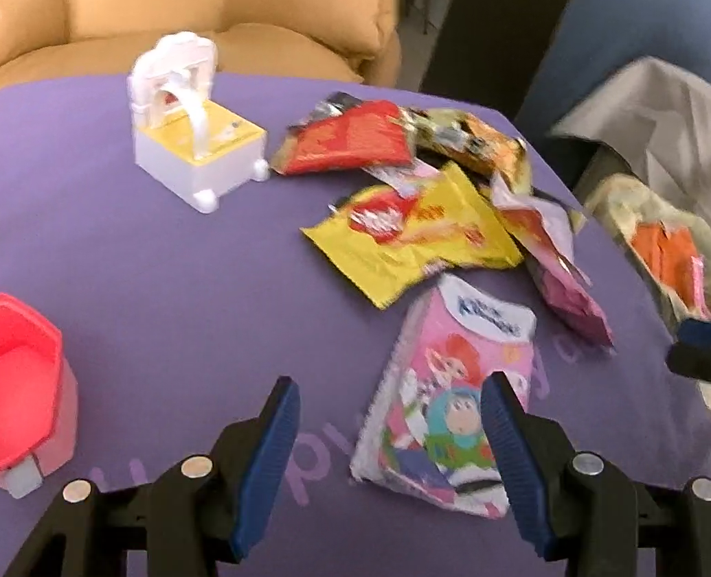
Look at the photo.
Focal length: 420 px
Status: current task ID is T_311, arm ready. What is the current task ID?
T_311
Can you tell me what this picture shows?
A two-fingered gripper reaches over a purple surface holding a pink cartoon tissue packet, several shiny snack wrappers, a small white and yellow toy and part of a red container, with a tan sofa behind.
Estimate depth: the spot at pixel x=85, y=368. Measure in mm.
145mm
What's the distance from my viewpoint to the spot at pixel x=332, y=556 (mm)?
126mm
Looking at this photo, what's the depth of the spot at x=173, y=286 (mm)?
182mm
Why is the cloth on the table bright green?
The cloth isn't green; it is purple.
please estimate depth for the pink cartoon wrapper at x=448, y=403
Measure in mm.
163mm
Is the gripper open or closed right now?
The gripper is open, with a gap between its two fingers.
